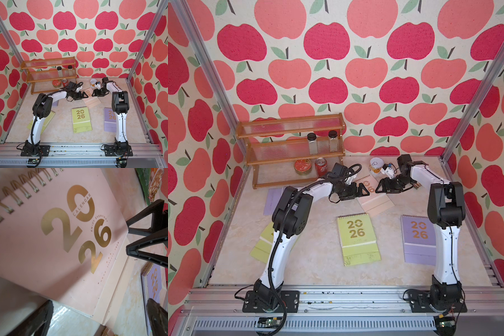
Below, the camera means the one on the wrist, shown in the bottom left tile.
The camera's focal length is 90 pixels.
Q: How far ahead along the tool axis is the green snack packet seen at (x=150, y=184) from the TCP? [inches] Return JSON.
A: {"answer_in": 9.6}
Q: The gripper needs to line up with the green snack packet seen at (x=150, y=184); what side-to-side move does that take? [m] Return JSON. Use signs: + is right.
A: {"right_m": 0.143}
